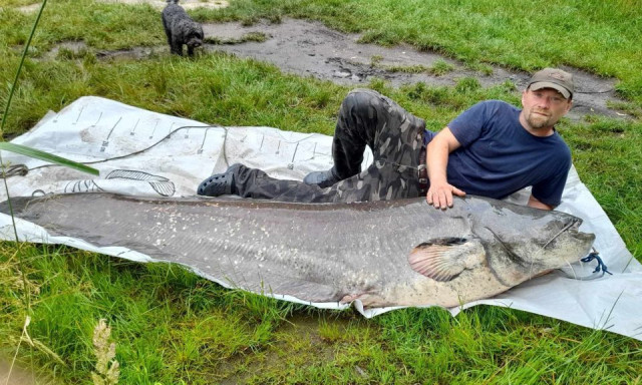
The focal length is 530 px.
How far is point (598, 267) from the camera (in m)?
2.995
